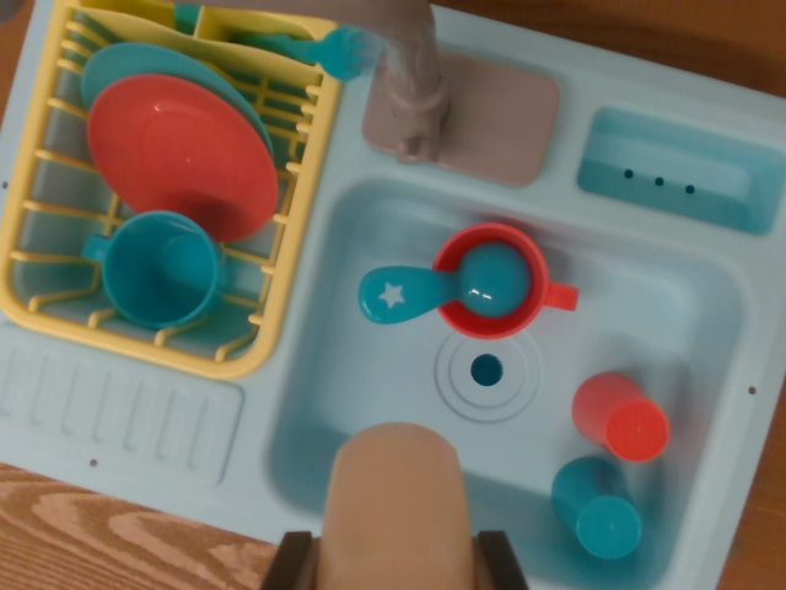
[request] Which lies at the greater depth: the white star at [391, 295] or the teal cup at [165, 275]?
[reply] the teal cup
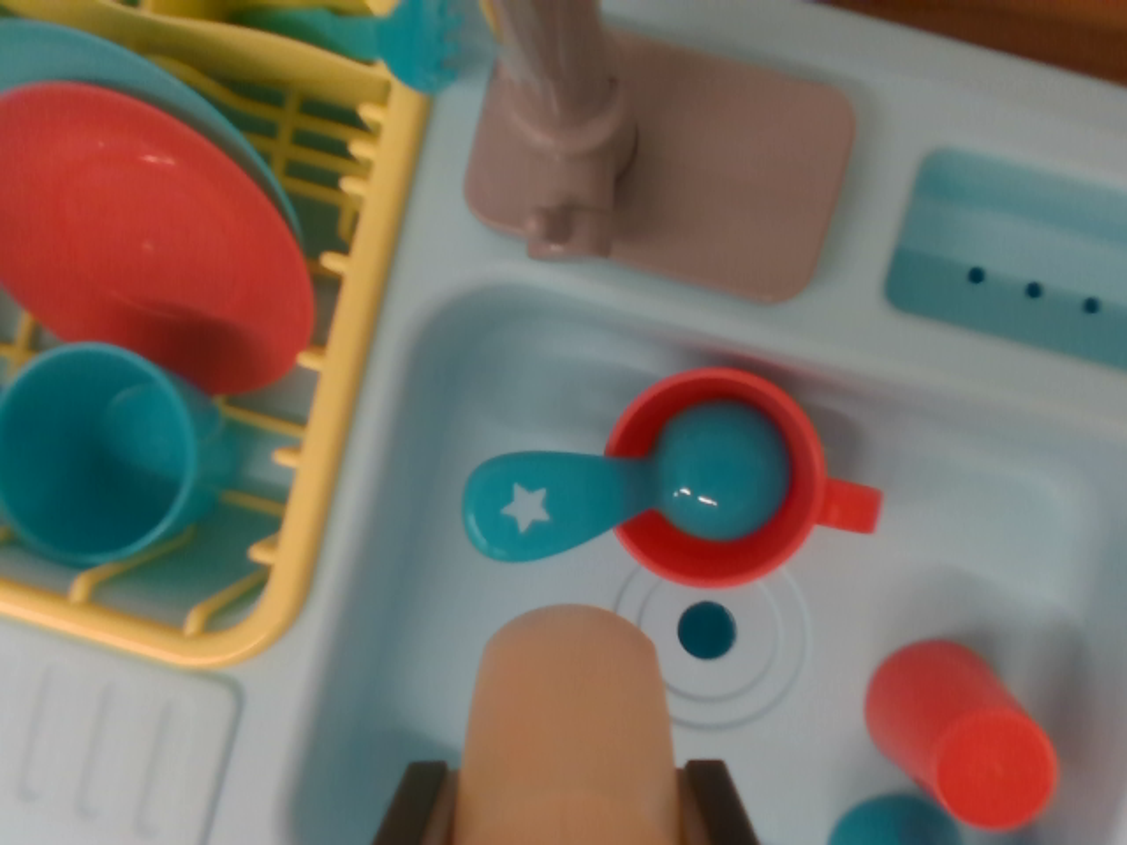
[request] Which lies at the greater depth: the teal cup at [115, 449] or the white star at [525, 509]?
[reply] the teal cup
